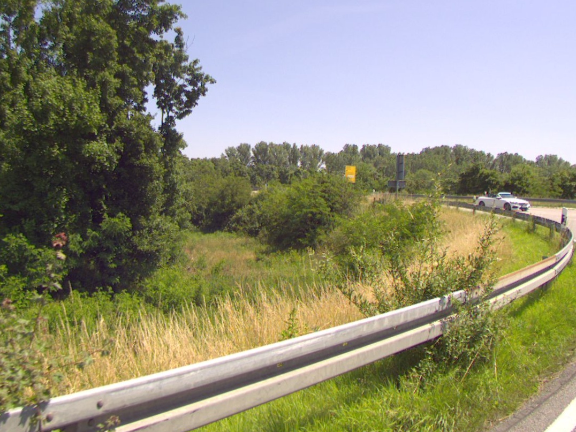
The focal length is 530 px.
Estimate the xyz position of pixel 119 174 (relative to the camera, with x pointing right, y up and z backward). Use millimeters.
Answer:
(-8178, 1939, -24919)

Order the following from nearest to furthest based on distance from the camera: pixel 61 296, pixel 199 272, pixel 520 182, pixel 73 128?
1. pixel 73 128
2. pixel 61 296
3. pixel 199 272
4. pixel 520 182

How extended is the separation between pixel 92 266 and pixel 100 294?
5.74 m

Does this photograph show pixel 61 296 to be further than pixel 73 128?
Yes

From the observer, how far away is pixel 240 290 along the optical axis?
27.2 m

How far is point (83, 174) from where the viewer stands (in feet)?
76.4

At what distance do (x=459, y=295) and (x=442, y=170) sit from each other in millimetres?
4930

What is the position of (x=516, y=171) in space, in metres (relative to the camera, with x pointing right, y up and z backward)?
(31.59, 6.13, -80.82)

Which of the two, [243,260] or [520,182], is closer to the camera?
[243,260]

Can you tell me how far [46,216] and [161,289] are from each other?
621 cm

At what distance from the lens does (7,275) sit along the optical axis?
69.0 ft

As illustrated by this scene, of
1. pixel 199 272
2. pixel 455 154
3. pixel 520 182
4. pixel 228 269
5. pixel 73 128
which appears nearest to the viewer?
pixel 455 154

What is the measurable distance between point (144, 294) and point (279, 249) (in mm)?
22745

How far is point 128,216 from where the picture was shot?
83.1 ft

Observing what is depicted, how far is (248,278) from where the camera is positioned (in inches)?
1208

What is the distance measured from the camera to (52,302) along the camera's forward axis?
22.8 meters

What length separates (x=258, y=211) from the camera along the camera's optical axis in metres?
56.2

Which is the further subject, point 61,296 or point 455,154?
point 61,296

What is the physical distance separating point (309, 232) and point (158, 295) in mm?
23871

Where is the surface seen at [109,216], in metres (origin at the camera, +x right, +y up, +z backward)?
(-8.46, -0.04, -24.35)

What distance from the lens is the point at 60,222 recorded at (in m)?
22.7

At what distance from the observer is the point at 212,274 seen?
31215mm

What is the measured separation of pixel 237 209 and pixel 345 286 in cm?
4540
